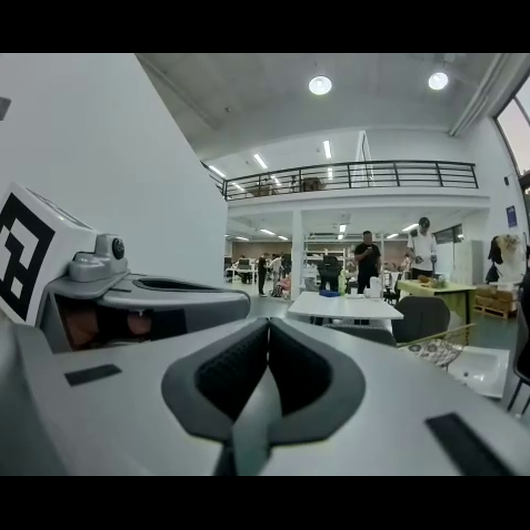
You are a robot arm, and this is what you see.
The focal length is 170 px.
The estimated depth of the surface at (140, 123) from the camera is 3.6 feet.
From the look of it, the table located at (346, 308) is 3.5 feet from the camera.
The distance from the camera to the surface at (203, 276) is 8.0 feet.
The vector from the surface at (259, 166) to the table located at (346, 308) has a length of 24.0 feet.
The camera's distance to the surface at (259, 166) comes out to 21.8 feet.
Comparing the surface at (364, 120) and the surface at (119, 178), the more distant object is the surface at (364, 120).
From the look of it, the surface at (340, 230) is 18.5 feet from the camera.
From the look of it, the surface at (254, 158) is 19.7 feet from the camera.
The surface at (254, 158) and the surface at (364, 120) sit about 14.1 feet from each other.
